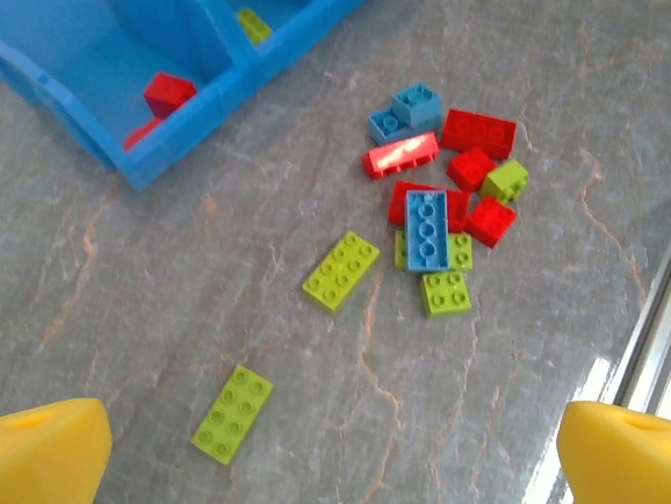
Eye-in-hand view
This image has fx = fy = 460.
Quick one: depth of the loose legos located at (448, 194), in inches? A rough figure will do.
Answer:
15 inches
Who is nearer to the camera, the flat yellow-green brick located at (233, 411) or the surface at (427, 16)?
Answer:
the flat yellow-green brick located at (233, 411)
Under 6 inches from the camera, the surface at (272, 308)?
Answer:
no
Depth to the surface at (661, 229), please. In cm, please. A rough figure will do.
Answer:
40 centimetres
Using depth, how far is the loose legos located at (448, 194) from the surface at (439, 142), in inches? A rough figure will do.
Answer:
3 inches
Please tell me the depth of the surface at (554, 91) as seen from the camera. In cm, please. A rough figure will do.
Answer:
47 centimetres
